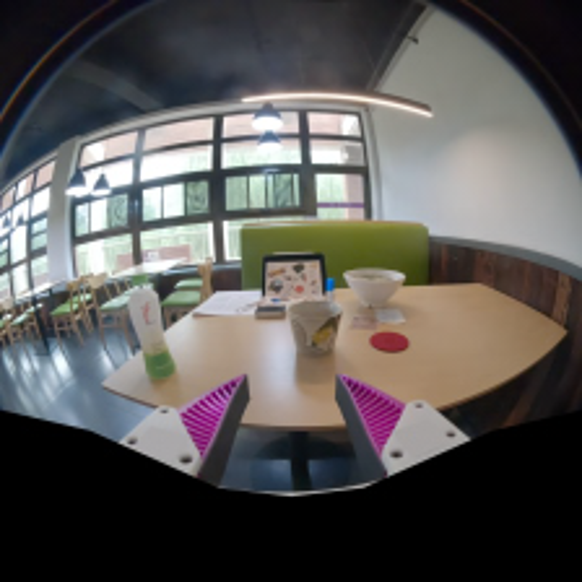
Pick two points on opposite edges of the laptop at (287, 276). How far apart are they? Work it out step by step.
Physical size ~ 22.7 cm
Endpoints: (263, 276), (323, 276)
Size in pixels = 323 - 263 = 60 px
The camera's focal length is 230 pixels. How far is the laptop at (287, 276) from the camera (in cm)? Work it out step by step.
Distance = focal length * physical size / size in pixels = 230 * 22.7 / 60 = 87.0 cm
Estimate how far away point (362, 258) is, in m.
1.37
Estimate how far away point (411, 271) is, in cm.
138.2
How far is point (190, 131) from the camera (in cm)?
253.8
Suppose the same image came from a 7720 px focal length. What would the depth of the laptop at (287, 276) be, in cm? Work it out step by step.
Distance = focal length * physical size / size in pixels = 7720 * 22.7 / 60 = 2920.7 cm
